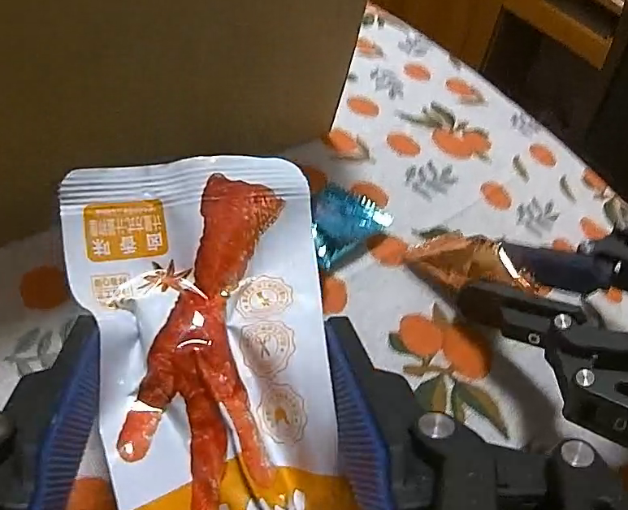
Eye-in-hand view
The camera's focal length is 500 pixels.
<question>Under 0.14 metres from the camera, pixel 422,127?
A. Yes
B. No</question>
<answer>B. No</answer>
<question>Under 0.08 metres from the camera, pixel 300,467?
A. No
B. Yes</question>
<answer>A. No</answer>
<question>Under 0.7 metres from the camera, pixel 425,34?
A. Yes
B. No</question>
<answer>B. No</answer>
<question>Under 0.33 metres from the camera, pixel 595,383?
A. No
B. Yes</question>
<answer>B. Yes</answer>
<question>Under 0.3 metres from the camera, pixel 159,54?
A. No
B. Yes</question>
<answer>B. Yes</answer>
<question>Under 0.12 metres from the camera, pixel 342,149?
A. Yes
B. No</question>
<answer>B. No</answer>
